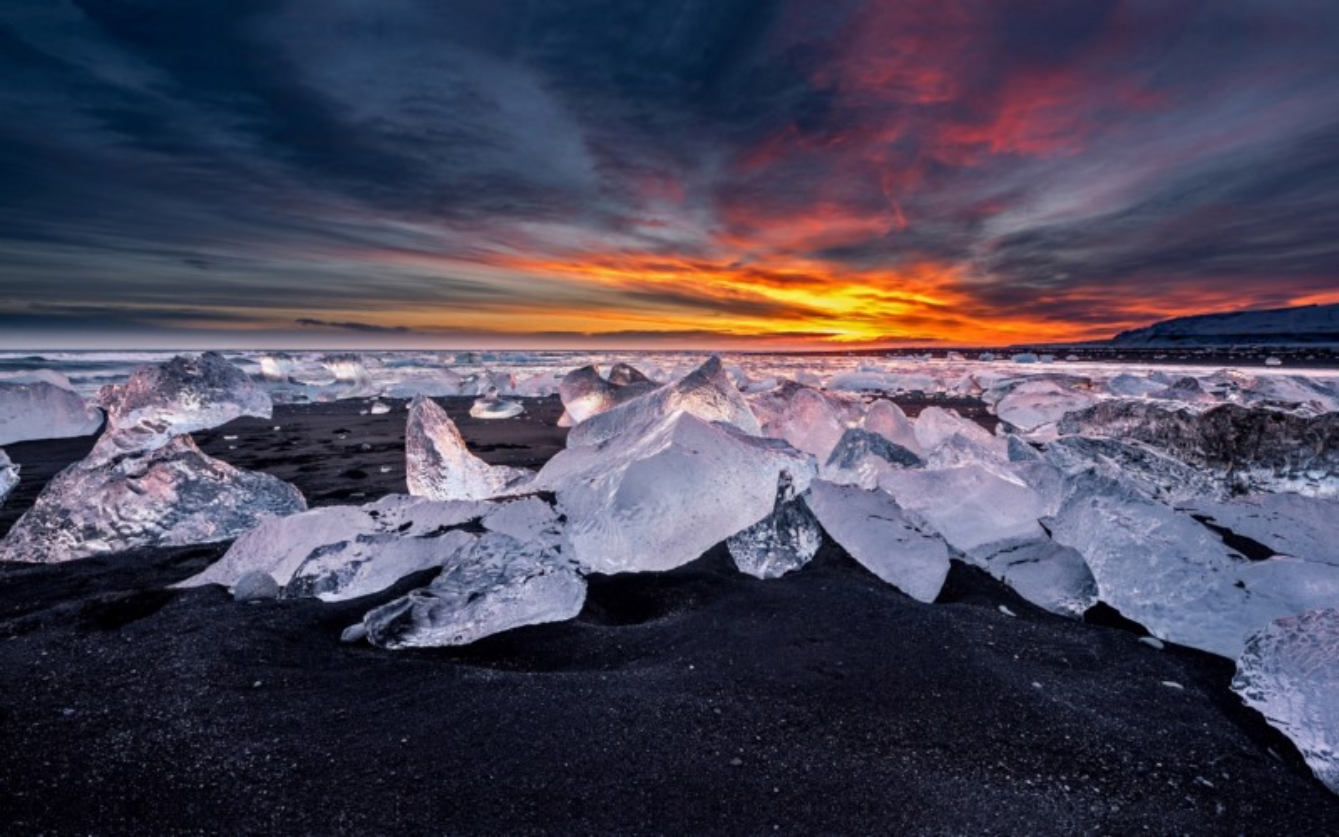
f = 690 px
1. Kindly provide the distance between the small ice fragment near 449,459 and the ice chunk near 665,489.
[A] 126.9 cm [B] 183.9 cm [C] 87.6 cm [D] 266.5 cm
[A]
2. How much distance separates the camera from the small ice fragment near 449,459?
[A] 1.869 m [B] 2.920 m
[B]
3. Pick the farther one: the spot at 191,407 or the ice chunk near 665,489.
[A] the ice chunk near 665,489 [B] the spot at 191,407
[B]
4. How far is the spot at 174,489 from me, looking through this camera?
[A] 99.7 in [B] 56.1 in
[A]
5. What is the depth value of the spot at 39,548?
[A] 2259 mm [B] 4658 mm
[A]
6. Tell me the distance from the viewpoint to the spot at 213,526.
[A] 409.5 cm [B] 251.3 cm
[B]
